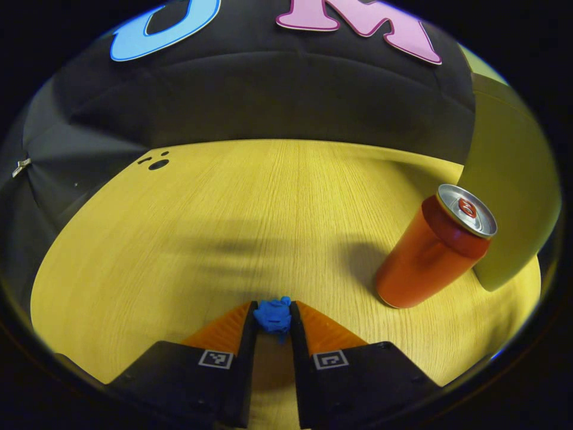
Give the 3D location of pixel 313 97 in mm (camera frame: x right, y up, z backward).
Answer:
(62, 277, -326)

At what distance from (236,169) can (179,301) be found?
0.270 metres

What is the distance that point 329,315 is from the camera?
143mm

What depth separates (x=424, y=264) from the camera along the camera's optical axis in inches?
3.99

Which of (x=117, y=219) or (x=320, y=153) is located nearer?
(x=117, y=219)

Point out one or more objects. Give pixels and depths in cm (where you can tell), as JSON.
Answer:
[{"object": "blue crumpled paper", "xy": [273, 314], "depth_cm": 11.3}, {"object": "wooden desktop", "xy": [224, 227], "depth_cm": 22.2}, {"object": "green bin", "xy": [510, 185]}, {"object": "orange pop can", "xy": [430, 254], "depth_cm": 9.6}]

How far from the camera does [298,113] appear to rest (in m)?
0.362

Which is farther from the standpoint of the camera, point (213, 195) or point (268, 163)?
point (268, 163)

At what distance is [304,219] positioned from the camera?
0.235 metres

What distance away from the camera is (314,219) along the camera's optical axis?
235 millimetres

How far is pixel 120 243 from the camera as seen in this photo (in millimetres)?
190

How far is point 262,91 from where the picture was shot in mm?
315

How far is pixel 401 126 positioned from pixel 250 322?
503 millimetres

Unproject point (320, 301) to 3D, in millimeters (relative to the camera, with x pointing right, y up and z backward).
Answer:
(32, -87, -154)

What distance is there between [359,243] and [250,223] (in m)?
0.132

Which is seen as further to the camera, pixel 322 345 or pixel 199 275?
pixel 199 275

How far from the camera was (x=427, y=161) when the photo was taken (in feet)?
1.363

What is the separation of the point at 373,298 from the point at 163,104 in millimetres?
564
